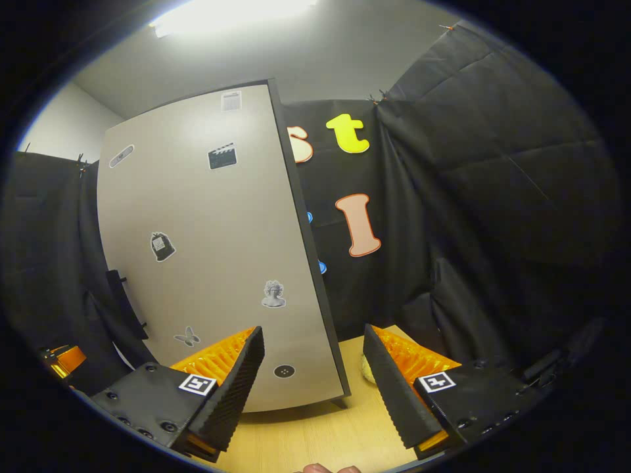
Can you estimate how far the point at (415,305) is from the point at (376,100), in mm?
About 1397 mm, straight-line.
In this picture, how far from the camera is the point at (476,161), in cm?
51.8 cm.
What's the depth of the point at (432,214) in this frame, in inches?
Around 34.9 in.
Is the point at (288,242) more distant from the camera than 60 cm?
no
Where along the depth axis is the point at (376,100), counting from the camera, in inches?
40.1 in.
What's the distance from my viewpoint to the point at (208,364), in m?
Depth: 0.078 m.
